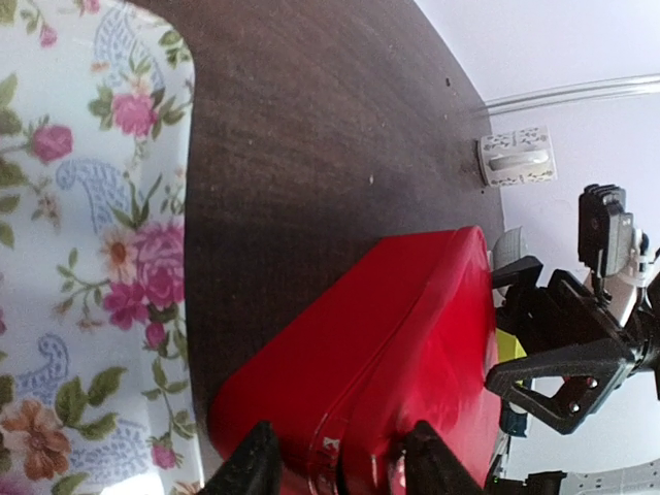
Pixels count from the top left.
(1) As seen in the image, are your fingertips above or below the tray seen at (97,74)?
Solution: below
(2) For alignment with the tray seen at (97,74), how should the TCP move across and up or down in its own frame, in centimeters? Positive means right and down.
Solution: (-8.2, -10.7)
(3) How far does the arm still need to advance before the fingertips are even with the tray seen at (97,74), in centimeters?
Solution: 3.9
